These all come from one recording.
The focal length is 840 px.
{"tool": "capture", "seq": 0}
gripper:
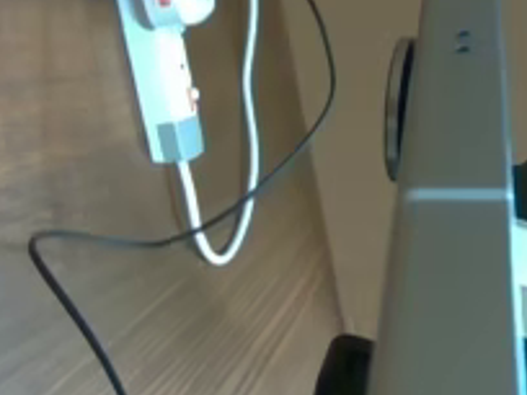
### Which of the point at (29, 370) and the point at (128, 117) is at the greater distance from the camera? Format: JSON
{"value": "point at (128, 117)"}

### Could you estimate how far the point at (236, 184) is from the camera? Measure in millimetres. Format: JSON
{"value_mm": 812}

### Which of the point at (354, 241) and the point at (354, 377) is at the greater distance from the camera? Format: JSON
{"value": "point at (354, 241)"}

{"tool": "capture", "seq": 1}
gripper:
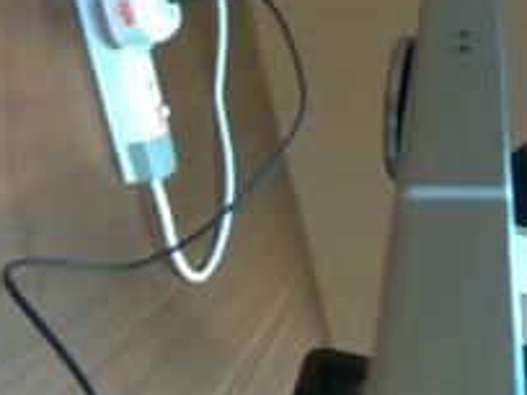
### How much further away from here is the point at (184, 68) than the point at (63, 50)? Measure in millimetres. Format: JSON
{"value_mm": 195}

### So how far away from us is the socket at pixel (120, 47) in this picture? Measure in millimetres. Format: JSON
{"value_mm": 636}

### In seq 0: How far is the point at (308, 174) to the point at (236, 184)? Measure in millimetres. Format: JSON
{"value_mm": 235}

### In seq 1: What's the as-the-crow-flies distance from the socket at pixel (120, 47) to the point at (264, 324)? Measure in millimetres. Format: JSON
{"value_mm": 366}

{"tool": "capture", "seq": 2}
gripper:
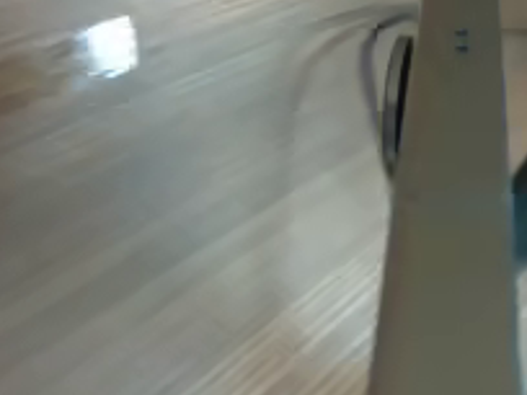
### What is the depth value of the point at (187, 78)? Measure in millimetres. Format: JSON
{"value_mm": 318}

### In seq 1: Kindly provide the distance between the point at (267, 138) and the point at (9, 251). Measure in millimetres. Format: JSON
{"value_mm": 515}

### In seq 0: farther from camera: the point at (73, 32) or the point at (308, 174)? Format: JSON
{"value": "point at (308, 174)"}

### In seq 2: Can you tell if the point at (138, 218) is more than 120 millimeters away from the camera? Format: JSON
{"value": true}

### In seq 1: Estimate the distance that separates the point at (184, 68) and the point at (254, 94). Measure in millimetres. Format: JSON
{"value_mm": 181}

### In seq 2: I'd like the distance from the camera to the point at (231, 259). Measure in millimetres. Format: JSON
{"value_mm": 342}

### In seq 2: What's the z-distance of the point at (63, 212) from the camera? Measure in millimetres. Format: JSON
{"value_mm": 288}

